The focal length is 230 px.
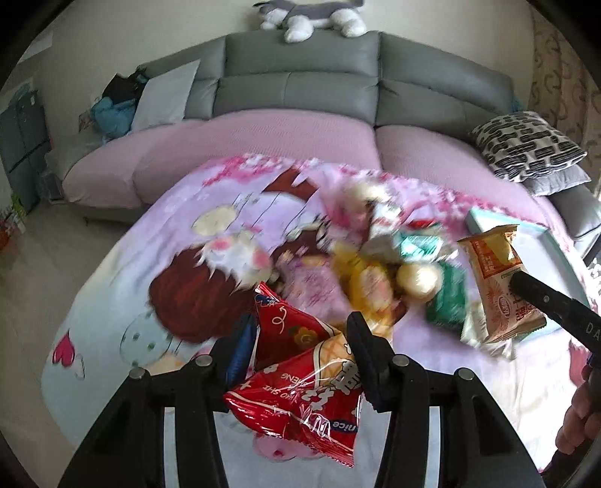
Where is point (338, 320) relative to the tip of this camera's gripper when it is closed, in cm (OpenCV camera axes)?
(3.0, 1.3, 4.1)

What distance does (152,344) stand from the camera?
17.7 cm

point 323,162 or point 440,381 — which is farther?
point 323,162

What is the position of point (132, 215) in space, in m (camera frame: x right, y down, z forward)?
(-0.654, -0.170, 0.723)

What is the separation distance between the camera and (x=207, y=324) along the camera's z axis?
0.662 feet

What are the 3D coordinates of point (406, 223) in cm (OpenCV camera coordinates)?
(16.1, -5.3, 31.6)

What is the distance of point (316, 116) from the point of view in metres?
0.763

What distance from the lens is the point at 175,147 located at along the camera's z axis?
2.000 ft

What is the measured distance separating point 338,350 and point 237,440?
0.424ft

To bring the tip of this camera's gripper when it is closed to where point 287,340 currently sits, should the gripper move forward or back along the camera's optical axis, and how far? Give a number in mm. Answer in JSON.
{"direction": "back", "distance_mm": 25}

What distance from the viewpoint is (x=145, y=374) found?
0.207ft

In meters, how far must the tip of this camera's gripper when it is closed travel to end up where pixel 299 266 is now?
0.088

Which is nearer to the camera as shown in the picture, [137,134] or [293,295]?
[293,295]

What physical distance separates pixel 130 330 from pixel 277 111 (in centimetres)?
93.0

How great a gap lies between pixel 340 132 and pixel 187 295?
642 millimetres

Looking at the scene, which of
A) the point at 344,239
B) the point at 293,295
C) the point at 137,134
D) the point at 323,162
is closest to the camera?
the point at 293,295

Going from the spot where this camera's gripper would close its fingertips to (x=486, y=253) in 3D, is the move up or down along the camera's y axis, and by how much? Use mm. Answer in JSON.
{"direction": "up", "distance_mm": 39}

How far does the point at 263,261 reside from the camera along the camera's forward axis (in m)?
0.260

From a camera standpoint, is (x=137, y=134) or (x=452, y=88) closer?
(x=452, y=88)

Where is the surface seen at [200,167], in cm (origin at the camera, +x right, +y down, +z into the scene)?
(-20.9, -19.1, 42.9)

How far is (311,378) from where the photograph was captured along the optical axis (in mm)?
79

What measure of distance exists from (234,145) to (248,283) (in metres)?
0.476

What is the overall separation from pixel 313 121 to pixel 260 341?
789 mm

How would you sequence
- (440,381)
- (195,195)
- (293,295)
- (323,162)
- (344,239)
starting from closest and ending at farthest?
(440,381), (293,295), (344,239), (195,195), (323,162)

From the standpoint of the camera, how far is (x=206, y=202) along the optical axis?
32.7cm

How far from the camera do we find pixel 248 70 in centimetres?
84.0

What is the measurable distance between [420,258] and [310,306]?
4.94 inches
